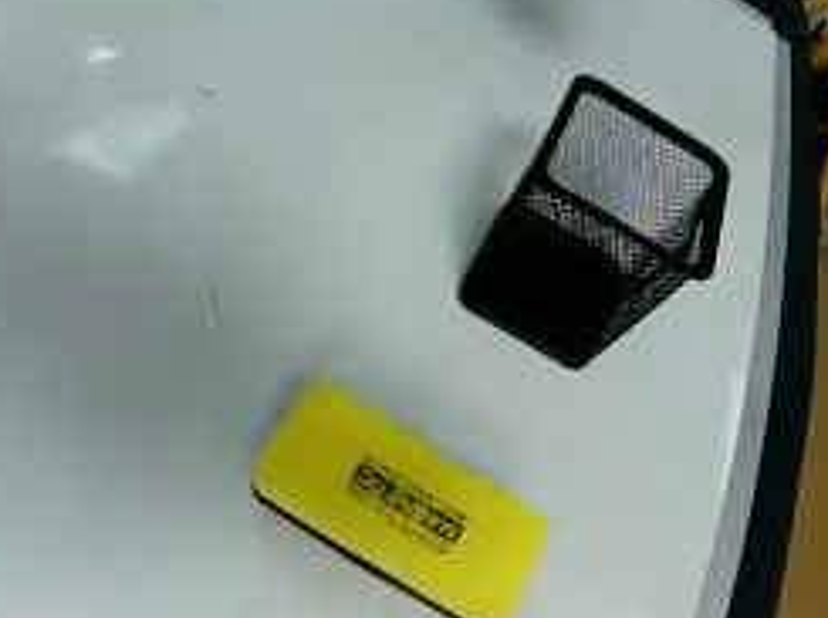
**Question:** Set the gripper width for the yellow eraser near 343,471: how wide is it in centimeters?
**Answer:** About 5cm.

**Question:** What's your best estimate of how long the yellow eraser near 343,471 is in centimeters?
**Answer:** About 11cm.

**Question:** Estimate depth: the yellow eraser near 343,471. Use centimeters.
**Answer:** About 26cm.

